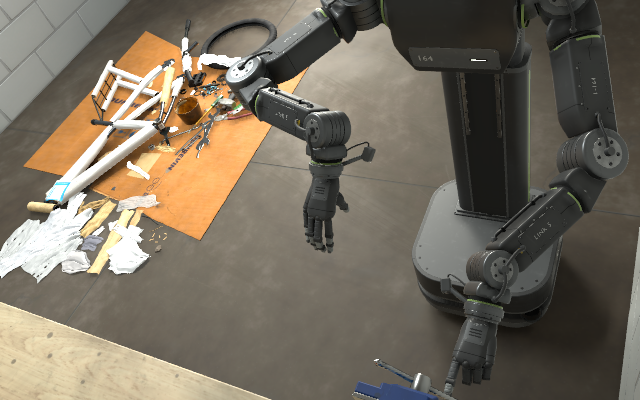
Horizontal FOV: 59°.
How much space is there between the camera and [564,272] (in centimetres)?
197.2

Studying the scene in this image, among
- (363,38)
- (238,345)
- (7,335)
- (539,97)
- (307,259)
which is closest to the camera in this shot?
(7,335)

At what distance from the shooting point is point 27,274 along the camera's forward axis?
270.5 cm

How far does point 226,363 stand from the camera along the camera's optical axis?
2.102 meters

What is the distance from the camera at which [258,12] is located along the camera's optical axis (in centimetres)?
372.5

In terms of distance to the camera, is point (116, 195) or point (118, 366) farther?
point (116, 195)

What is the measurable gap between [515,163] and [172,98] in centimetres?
219.1

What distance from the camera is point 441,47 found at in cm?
120.7

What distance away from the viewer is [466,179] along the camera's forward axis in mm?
1797

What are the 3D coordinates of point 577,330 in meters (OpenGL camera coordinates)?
(0.835, -0.423, -1.831)

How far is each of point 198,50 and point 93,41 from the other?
101.2 cm

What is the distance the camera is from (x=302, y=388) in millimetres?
1958

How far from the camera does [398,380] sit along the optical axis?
6.183ft

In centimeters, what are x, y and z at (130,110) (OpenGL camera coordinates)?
(-113.1, 53.4, -337.2)

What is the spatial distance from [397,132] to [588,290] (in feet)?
3.633

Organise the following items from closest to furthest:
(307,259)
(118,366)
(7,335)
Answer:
(118,366), (7,335), (307,259)

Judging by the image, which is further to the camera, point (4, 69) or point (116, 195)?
point (4, 69)

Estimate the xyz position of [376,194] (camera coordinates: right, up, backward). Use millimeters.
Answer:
(243, 24, -2435)

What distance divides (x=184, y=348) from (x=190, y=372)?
1184 mm

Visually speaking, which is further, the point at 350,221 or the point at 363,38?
the point at 363,38

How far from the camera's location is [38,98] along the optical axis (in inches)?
148.89

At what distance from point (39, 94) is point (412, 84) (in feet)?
8.384

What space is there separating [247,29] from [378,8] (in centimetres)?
254.6
